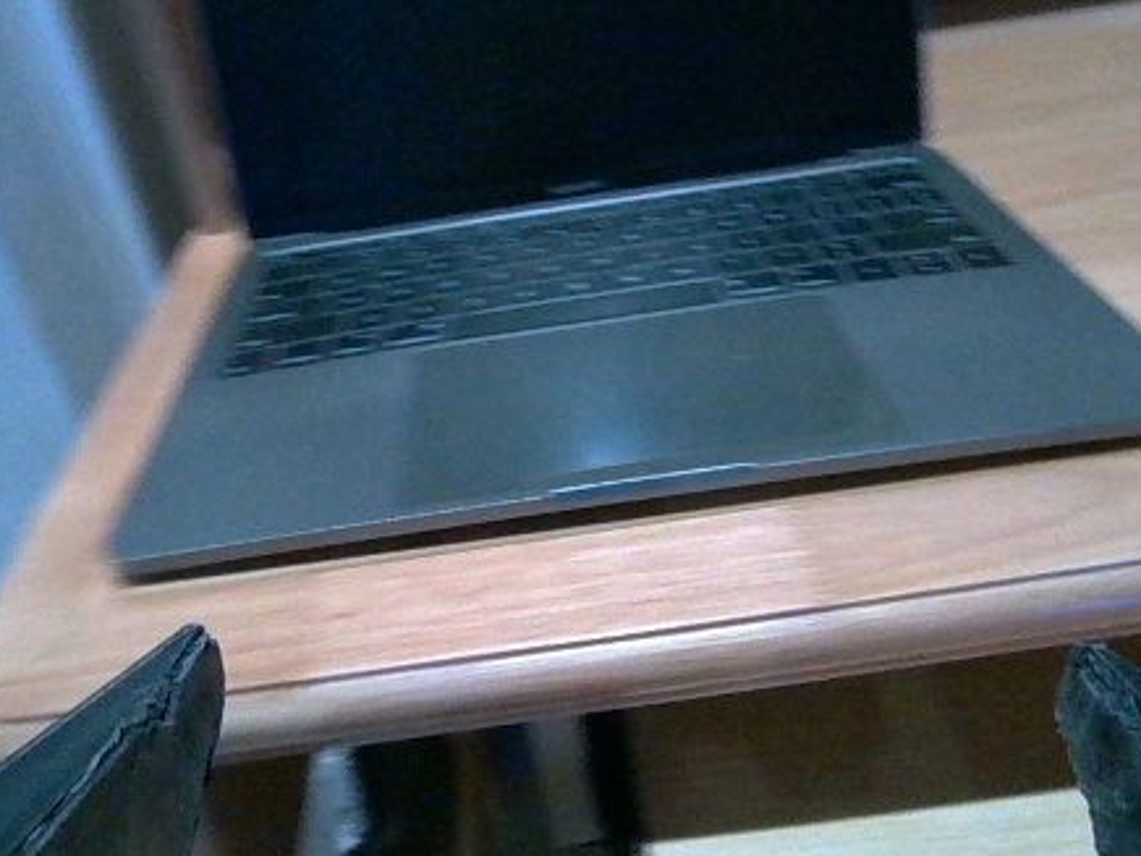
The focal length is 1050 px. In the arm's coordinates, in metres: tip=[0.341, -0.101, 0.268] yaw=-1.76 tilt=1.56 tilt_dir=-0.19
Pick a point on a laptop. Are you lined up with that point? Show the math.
Laptop: pixel (629, 336)
Where the gripper would land, going straight down: below the image
Offset right in the image ≈ 0.010 m
Offset up in the image ≈ 0.241 m
Image right, in the arm's axes = (cos(yaw), sin(yaw)) = (cos(-1.76), sin(-1.76)) = (-0.188, -0.982)
Image up, in the arm's axes = (-sin(yaw), cos(yaw)) = (0.982, -0.188)
Move = offset right · image right + offset up · image up = 0.010 · (-0.188, -0.982) + 0.241 · (0.982, -0.188) = (0.235, -0.055) m
New position = tip + move = (0.341, -0.101) + (0.235, -0.055) = (0.576, -0.156) m
Length of the move = √(0.235² + (-0.055)²) = 0.241 m
Lined up (within 0.02 m)? 0.241 ≥ 0.02, so no
